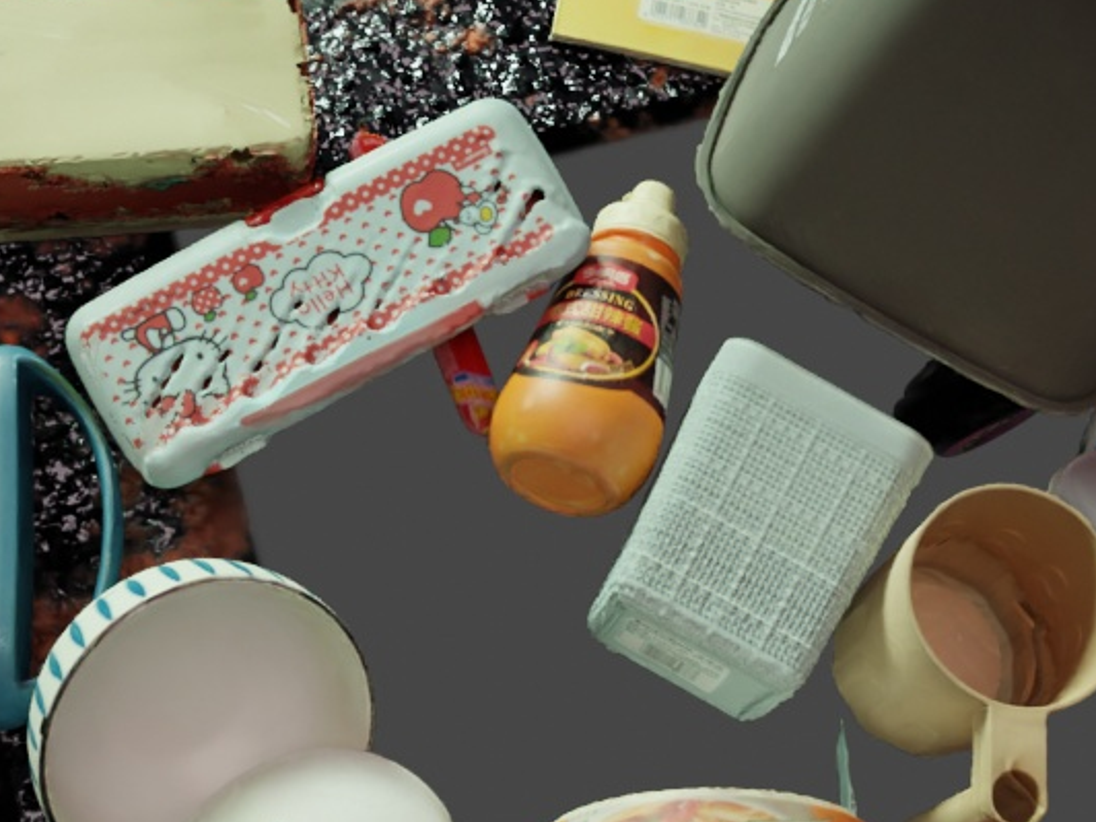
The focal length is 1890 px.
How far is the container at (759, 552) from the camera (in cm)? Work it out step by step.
Edge pixels: (838, 387), (673, 684)
Actual size ≈ 13.0 cm
Apparent size = √((838 − 673)² + (684 − 387)²) = 340 px
Depth = focal length × actual size ÷ apparent size = 1890 × 13.0 ÷ 340 = 72.3 cm
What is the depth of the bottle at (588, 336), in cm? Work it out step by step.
Edge pixels: (673, 191), (509, 489)
Actual size ≈ 13.7 cm
Apparent size = √((673 − 509)² + (489 − 191)²) = 340 px
Depth = focal length × actual size ÷ apparent size = 1890 × 13.7 ÷ 340 = 76.2 cm
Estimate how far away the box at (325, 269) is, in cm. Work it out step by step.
Edge pixels: (99, 415), (554, 162)
Actual size ≈ 20.3 cm
Apparent size = √((554 − 99)² + (415 − 162)²) = 521 px
Depth = focal length × actual size ÷ apparent size = 1890 × 20.3 ÷ 521 = 73.6 cm
